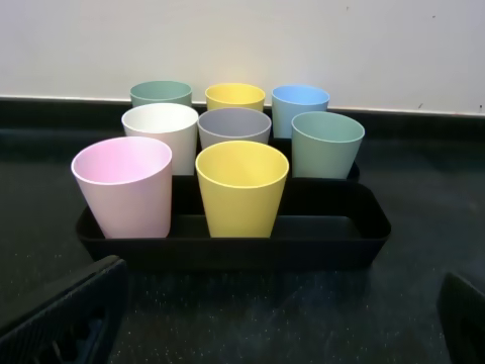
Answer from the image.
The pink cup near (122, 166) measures 6.5 cm across.
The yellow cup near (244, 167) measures 6.3 cm across.
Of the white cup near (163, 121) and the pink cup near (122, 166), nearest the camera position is the pink cup.
